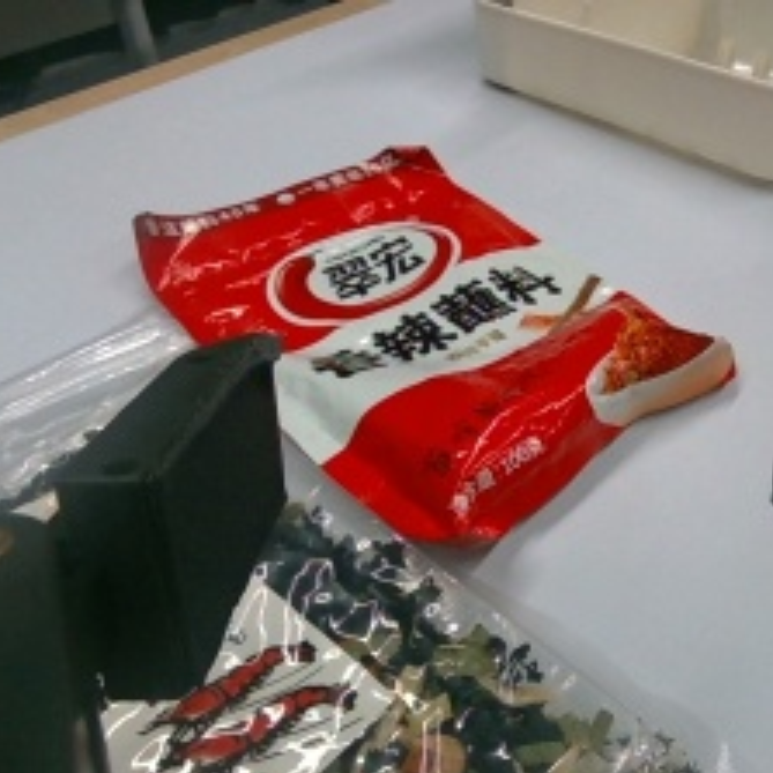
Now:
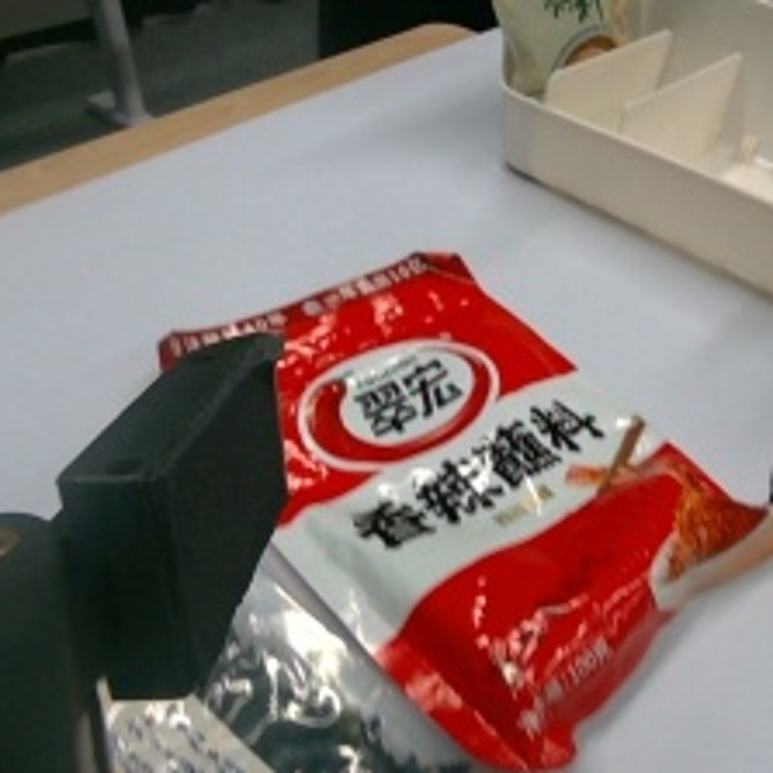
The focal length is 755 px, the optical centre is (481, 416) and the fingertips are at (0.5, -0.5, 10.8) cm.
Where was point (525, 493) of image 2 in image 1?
[477, 336]
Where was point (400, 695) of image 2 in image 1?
[340, 489]
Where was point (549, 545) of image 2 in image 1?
[493, 371]
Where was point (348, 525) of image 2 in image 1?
[306, 364]
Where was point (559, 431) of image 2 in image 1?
[516, 288]
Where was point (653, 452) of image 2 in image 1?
[606, 299]
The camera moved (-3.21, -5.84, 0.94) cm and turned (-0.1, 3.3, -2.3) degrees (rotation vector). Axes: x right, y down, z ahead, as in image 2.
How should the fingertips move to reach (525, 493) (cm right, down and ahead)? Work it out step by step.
Same point in image 1: (477, 336)
Lens distortion: small
Without the rotation = (477, 336) rotated by (0.1, -3.3, 2.3) degrees = (437, 334)
Shift in y = 334 - 493 = -159 px
Pixels from centre = 334 - 416 = -82 px
Depth = (focal length × move down - pixels from centre × move ahead) / shift = (755 × (-5.84) - (-82) × 0.94) / (-159) = (-4409.2 - (-77.08)) / (-159) = -4332.12 / (-159) = 27.2 cm
Right of the camera = (x - centre x) × depth / focal length = (525 - 481) × 27.2 / 755 = 1.6 cm
Down from the camera = (y - centre y) × depth / focal length = (493 - 416) × 27.2 / 755 = 2.8 cm
Offset = (right, down, depth) - fingertips = (1.6, 2.8, 27.2) - (0.5, -0.5, 10.8) = (1.1, 3.3, 16.4) cm
If I closed now, would that point be between the fingertips? no
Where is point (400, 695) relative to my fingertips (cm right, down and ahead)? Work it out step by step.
Same point in image 1: (340, 489)
Lens distortion: small
Without the rotation = (340, 489) rotated by (0.1, -3.3, 2.3) degrees = (292, 482)
Shift in y = 482 - 695 = -213 px
Pixels from centre = 482 - 416 = 66 px
Depth = (focal length × move down - pixels from centre × move ahead) / shift = (755 × (-5.84) - 66 × 0.94) / (-213) = (-4409.2 - 62.04) / (-213) = -4471.24 / (-213) = 21.0 cm
Right of the camera = (x - centre x) × depth / focal length = (400 - 481) × 21.0 / 755 = -2.3 cm
Down from the camera = (y - centre y) × depth / focal length = (695 - 416) × 21.0 / 755 = 7.8 cm
Offset = (right, down, depth) - fingertips = (-2.3, 7.8, 21.0) - (0.5, -0.5, 10.8) = (-2.8, 8.3, 10.2) cm
If I closed now, would that point be between the fingertips? no
